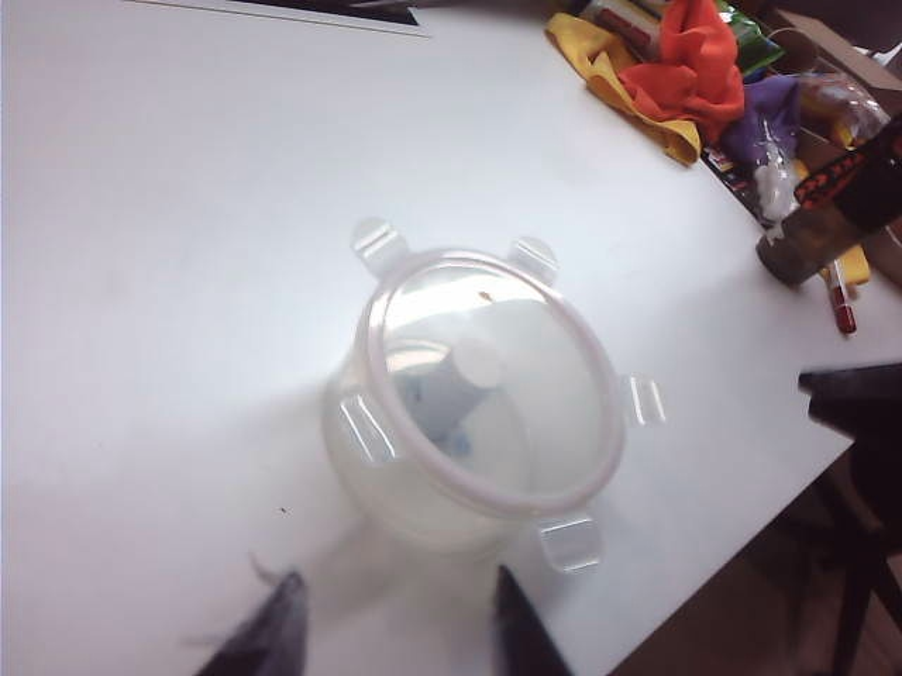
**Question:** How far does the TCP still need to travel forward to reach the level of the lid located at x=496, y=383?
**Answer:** 0.226 metres.

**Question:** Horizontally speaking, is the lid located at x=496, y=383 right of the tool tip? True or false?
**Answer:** True.

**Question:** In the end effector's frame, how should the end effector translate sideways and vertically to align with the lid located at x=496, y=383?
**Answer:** 0.025 metres to the right, then 0.109 metres down.

